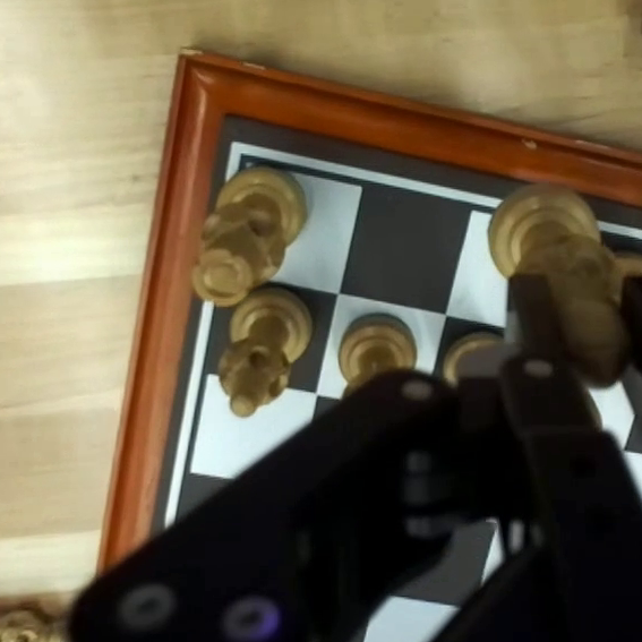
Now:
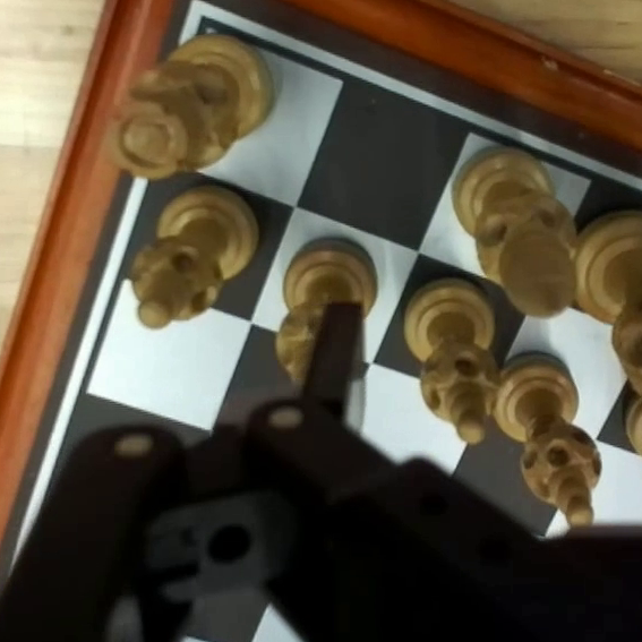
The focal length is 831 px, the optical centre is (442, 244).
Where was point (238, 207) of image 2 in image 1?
[292, 303]
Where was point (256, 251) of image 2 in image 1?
[312, 336]
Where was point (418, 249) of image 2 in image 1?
[445, 313]
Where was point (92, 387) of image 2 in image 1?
[193, 467]
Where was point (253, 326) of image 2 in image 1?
[318, 397]
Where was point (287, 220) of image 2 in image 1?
[333, 306]
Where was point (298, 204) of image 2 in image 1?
[340, 291]
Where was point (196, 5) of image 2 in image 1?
[235, 146]
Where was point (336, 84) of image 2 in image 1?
[357, 190]
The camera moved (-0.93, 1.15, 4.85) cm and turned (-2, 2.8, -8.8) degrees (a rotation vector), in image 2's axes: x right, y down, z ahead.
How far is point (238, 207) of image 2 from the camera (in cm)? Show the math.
Same point in image 1: (292, 303)
Lens distortion: small
With the camera's turn undone = (292, 303) rotated by (2, -2.8, 8.8) degrees = (245, 248)
Parallax in y = 248 − 207 = 41 px
Pixels from centre = 248 − 244 = 4 px
Depth = (focal length × move down − pixels from centre × move ahead) ÷ parallax = (831 × 1.15 − 4 × 4.85) ÷ 41 = (955.65 − 19.4) ÷ 41 = 936.25 ÷ 41 = 22.8 cm
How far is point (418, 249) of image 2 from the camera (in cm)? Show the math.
Same point in image 1: (445, 313)
Lens distortion: small
With the camera's turn undone = (445, 313) rotated by (2, -2.8, 8.8) degrees = (396, 281)
Parallax in y = 281 − 249 = 32 px
Pixels from centre = 281 − 244 = 37 px
Depth = (focal length × move down − pixels from centre × move ahead) ÷ parallax = (831 × 1.15 − 37 × 4.85) ÷ 32 = (955.65 − 179.45) ÷ 32 = 776.2 ÷ 32 = 24.3 cm
